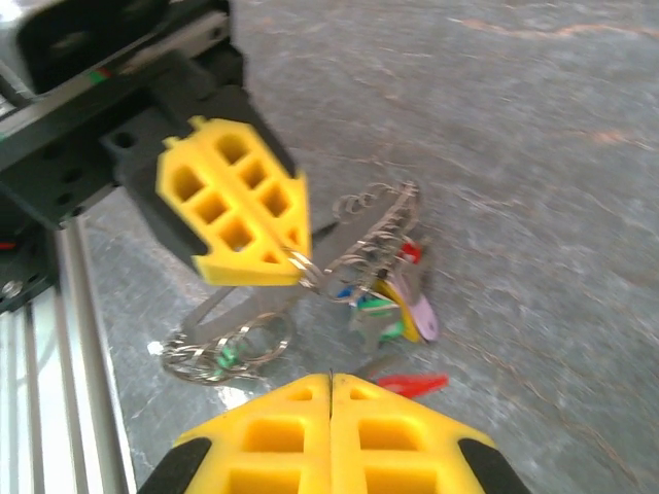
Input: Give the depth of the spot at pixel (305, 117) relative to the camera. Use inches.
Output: I'd say 14.0 inches.
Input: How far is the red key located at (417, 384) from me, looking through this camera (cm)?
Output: 21.4 centimetres or so.
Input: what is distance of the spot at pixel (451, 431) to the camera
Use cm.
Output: The depth is 6.6 centimetres.
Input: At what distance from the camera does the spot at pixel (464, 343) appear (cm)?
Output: Depth: 21.7 centimetres.
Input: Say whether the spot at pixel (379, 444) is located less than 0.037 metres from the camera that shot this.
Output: Nope.
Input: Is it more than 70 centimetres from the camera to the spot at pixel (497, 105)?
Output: Nope.
